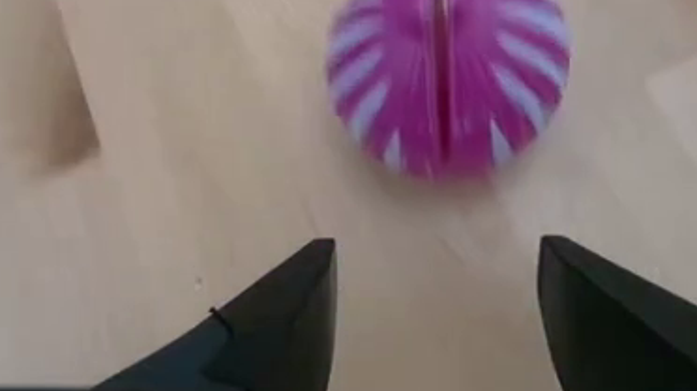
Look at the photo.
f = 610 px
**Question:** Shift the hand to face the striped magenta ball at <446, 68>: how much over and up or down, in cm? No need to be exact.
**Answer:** Right 0 centimeters, then up 3 centimeters

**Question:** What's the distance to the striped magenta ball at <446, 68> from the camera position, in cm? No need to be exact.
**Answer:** 12 centimeters

